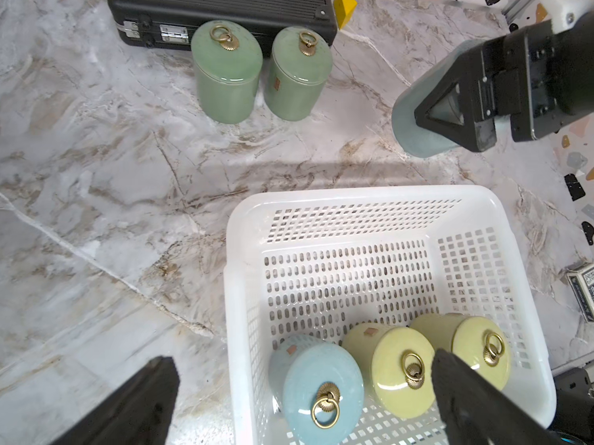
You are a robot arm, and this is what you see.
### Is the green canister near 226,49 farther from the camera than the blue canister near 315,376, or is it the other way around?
Farther: the green canister

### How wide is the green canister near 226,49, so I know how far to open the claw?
Something like 74 millimeters.

